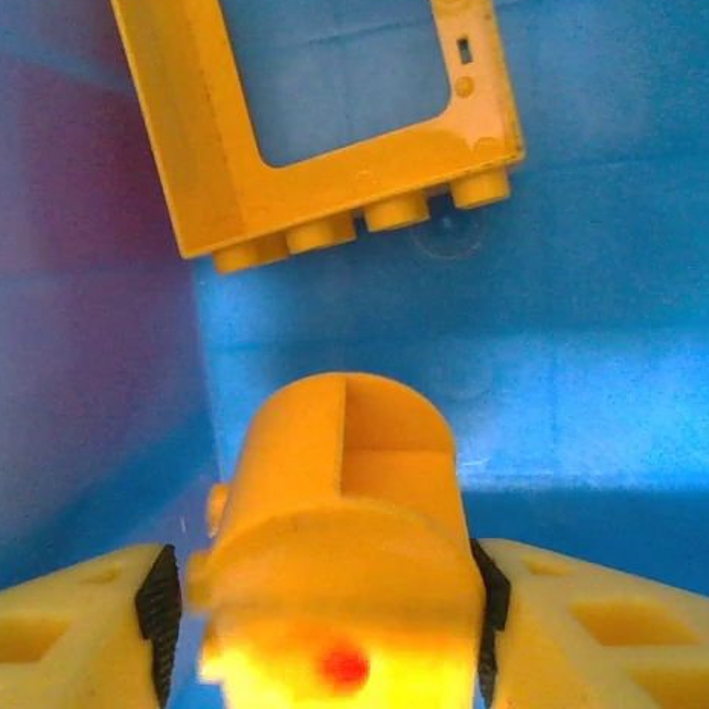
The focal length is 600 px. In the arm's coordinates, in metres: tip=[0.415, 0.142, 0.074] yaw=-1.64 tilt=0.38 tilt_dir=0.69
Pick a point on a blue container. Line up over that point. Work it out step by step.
Blue container: pixel (561, 377)
Going straight down, the gripper lands at: (321, 569)
Offset right in the picture ≈ 0.042 m
Offset up in the picture ≈ 0.021 m
Picture right, in the arm's axes = (cos(yaw), sin(yaw)) = (cos(-1.64), sin(-1.64)) = (-0.069, -0.998)
Picture up, in the arm's axes = (-sin(yaw), cos(yaw)) = (0.998, -0.069)
Move = offset right × picture right + offset up × picture up = 0.042 × (-0.069, -0.998) + 0.021 × (0.998, -0.069) = (0.018, -0.043) m
New position = tip + move = (0.415, 0.142) + (0.018, -0.043) = (0.433, 0.099) m
Distance to move = √(0.018² + (-0.043)²) = 0.047 m
Lined up before moving (within 0.02 m)? 0.047 ≥ 0.02, so no
